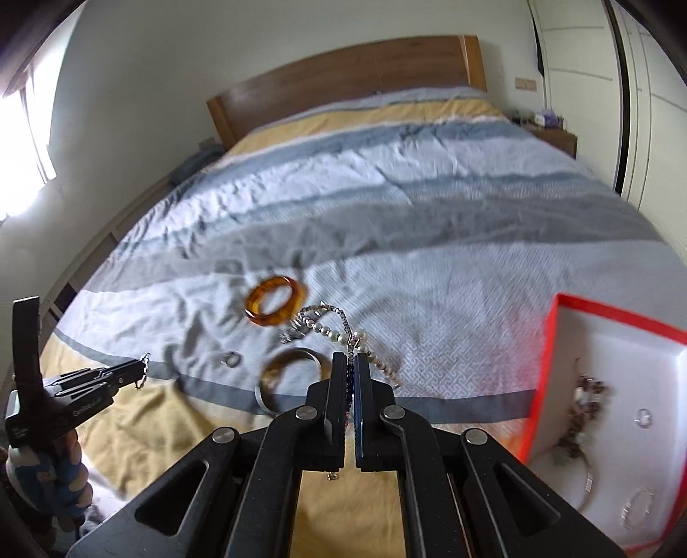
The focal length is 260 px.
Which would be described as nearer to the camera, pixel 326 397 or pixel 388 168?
pixel 326 397

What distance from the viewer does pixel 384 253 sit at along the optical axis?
1.091 feet

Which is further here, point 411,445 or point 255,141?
point 255,141

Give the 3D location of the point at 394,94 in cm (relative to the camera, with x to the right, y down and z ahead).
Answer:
(24.3, -106.0, 111.9)

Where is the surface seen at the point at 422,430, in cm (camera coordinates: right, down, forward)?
(2.2, 4.1, 6.9)

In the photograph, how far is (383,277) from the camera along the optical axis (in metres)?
0.301

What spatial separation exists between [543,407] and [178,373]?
383 mm

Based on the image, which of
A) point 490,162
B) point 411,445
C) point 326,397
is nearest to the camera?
point 411,445

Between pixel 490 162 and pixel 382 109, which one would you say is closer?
pixel 490 162

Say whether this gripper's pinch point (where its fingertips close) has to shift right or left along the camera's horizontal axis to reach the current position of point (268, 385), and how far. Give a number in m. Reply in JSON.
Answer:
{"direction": "left", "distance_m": 0.081}

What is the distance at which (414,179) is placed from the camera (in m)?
0.486

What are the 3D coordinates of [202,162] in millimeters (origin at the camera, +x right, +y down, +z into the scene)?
(-1078, -949, 1551)

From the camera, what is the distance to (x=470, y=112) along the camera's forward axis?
0.920m

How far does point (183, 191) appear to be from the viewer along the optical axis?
1084 millimetres

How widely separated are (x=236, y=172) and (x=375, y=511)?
1.208 meters

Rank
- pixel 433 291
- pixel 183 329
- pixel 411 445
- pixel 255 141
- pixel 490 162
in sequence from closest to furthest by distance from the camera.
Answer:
pixel 411 445
pixel 433 291
pixel 183 329
pixel 490 162
pixel 255 141

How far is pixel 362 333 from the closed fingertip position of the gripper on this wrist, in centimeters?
12.3

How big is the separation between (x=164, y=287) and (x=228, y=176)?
30.24 inches

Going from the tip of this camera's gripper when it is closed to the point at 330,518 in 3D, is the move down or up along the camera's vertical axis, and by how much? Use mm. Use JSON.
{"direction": "down", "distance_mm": 129}

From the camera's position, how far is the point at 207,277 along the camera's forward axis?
404mm

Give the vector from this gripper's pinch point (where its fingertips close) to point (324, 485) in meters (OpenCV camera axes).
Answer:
(-0.020, 0.111, 0.032)

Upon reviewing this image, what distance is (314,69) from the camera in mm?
1209

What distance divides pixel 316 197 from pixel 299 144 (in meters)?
0.682

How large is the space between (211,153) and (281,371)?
198.6 centimetres

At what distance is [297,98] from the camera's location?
1.358 meters

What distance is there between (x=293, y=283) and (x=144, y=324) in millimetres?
296

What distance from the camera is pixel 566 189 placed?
357 millimetres
